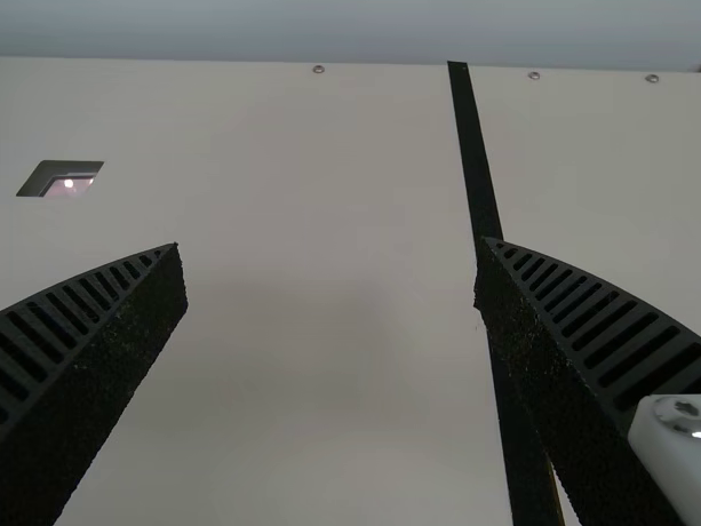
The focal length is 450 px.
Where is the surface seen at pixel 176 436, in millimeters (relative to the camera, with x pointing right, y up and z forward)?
(-105, -105, 273)

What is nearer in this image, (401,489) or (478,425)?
(401,489)

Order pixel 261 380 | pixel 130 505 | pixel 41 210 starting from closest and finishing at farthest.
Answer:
1. pixel 130 505
2. pixel 261 380
3. pixel 41 210

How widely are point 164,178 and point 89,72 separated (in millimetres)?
236

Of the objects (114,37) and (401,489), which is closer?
(401,489)

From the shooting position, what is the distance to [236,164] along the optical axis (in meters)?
0.43

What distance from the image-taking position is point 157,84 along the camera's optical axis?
1.697 ft

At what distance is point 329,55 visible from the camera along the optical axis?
1.926 ft

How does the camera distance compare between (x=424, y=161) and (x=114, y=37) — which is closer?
(x=424, y=161)

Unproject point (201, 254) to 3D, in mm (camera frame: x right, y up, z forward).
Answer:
(-119, 7, 360)

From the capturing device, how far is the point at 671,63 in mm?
579

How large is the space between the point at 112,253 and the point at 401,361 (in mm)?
246

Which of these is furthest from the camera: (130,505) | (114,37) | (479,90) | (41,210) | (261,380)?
(114,37)

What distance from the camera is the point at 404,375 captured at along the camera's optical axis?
0.968ft

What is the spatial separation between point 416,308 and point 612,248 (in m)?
0.18

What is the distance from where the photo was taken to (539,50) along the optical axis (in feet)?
1.88

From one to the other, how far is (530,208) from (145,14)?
0.52 meters

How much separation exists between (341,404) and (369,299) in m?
0.08

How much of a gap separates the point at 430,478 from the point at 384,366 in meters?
0.07

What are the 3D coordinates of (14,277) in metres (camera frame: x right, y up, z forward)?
(-0.260, -0.011, 0.348)

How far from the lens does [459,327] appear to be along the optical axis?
31.7 centimetres

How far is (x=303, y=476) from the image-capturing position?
0.845 feet

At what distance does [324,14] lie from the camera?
0.55 m
